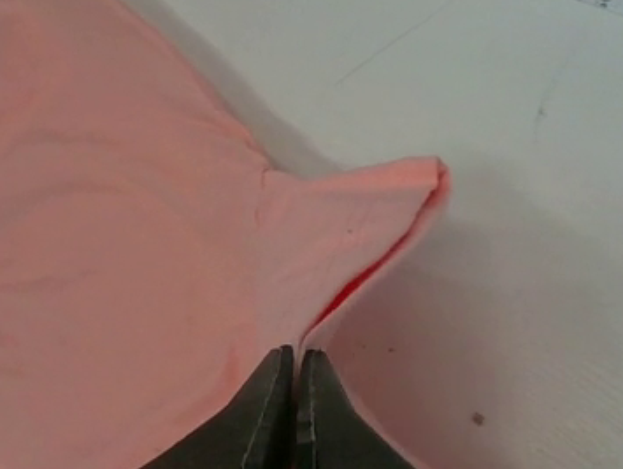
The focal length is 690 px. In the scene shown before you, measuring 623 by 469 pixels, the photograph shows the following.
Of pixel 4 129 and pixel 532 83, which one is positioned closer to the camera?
pixel 532 83

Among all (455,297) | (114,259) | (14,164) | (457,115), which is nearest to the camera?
(455,297)

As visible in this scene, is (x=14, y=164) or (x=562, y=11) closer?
(x=562, y=11)

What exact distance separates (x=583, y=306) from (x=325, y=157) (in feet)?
0.54

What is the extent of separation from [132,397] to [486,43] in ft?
0.93

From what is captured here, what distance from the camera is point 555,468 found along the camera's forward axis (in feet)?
0.98

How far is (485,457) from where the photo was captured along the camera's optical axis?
31.2 centimetres

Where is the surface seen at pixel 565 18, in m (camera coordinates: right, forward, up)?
(0.137, 0.374, 0.115)

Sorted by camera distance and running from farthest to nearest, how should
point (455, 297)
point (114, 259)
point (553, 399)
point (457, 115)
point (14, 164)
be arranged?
point (14, 164), point (114, 259), point (457, 115), point (455, 297), point (553, 399)

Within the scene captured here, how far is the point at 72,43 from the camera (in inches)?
19.88

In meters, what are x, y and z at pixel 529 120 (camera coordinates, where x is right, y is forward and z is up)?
(0.114, 0.363, 0.059)

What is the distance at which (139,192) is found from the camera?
0.45 metres

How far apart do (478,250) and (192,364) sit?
171 millimetres

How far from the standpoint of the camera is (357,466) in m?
0.08

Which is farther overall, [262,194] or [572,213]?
[262,194]

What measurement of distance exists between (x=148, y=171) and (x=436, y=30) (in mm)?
198

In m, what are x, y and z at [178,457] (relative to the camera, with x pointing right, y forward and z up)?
(-0.017, 0.086, -0.029)

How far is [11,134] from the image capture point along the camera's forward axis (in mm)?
511

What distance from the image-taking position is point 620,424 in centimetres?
29.6

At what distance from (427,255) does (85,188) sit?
0.789ft

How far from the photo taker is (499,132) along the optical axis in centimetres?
36.7

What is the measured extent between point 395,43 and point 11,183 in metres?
0.28

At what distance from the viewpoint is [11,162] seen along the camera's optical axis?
501mm
